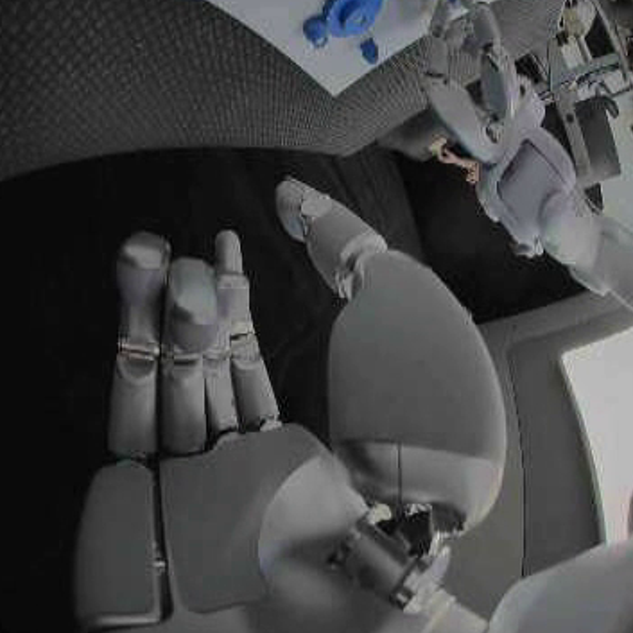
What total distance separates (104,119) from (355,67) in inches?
12.31

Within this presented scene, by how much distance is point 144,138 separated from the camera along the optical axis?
0.183 meters

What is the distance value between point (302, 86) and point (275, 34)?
0.117 m

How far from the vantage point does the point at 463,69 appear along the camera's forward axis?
37.5 cm

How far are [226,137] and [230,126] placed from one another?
24mm

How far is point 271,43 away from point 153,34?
0.373ft

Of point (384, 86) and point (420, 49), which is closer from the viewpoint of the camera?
point (420, 49)

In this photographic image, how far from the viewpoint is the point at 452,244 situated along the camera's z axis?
2.844m

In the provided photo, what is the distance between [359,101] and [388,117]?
19.9cm

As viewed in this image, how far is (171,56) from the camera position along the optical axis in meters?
0.121

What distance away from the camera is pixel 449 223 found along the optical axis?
2.749 metres

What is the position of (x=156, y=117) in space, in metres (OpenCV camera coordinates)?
(-0.154, -0.156, 0.170)

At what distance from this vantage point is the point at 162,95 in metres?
0.151

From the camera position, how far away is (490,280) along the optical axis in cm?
271.4

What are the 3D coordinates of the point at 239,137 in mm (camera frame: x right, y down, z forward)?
(-109, -212, 304)

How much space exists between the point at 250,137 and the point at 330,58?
0.160 m

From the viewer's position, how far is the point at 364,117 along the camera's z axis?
0.468 m

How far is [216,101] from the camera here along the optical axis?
205mm

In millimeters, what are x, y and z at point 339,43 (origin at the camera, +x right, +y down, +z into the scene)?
(36, -242, 203)
